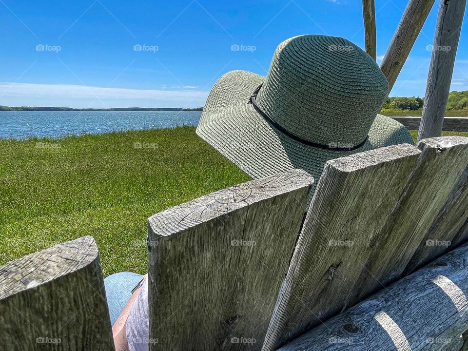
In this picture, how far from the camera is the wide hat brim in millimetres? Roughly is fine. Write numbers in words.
six hundred fifty millimetres

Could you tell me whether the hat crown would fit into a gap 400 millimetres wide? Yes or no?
yes

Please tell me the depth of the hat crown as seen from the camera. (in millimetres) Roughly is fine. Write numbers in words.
six hundred one millimetres

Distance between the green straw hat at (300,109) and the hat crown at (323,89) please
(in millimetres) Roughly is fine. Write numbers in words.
forty-nine millimetres

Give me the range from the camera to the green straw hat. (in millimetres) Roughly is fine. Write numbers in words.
six hundred twenty-four millimetres

